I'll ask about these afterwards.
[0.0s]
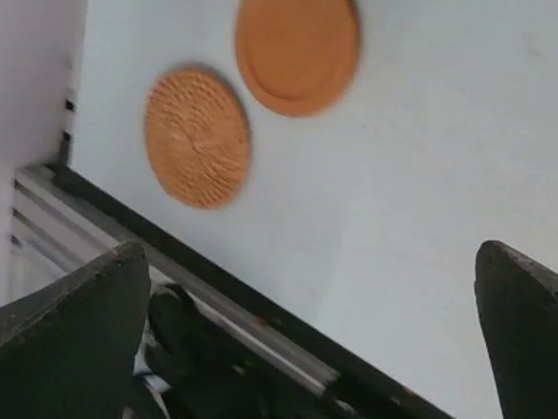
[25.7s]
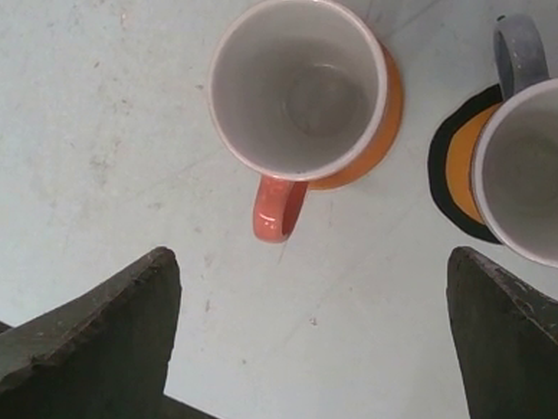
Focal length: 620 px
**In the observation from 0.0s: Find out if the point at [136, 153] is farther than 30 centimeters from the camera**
Yep

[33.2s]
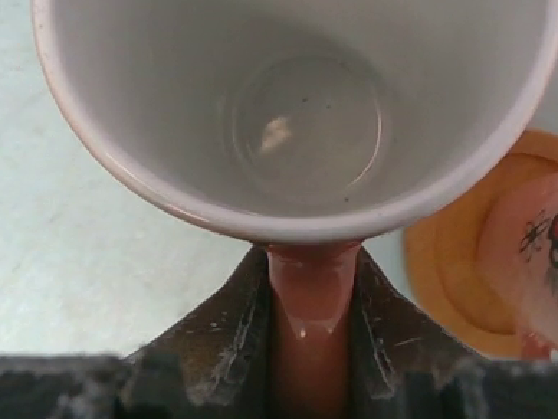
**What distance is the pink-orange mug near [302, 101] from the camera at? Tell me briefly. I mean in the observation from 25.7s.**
About 31.2 centimeters.

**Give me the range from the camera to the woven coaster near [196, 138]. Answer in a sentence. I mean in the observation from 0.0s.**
It's 42.7 centimeters away.

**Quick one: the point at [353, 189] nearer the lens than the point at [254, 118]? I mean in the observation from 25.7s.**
Nope

